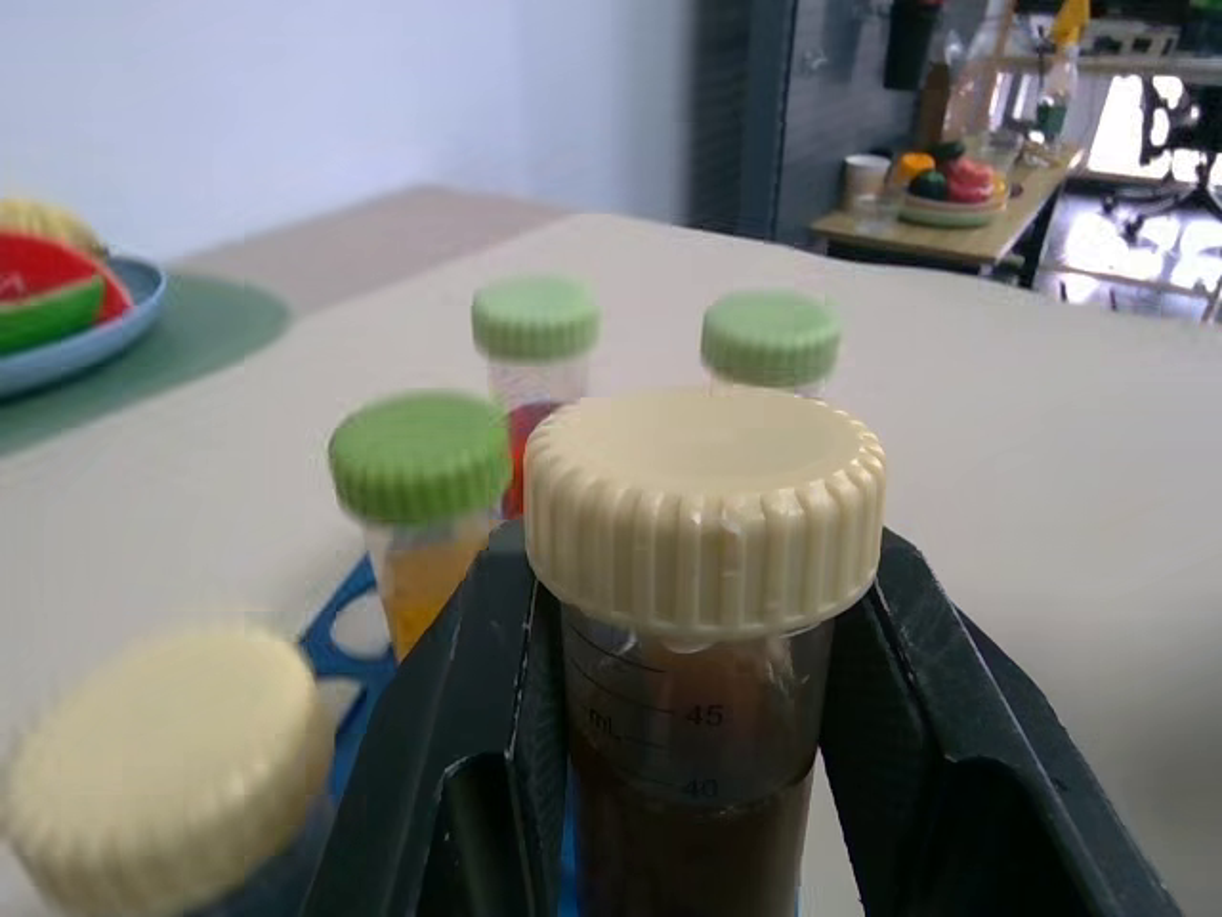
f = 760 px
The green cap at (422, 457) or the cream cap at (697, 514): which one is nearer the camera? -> cream cap
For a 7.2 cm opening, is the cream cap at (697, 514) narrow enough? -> Yes.
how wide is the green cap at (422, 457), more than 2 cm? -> Yes.
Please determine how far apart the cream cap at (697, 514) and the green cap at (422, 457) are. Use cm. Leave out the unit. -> 9.2
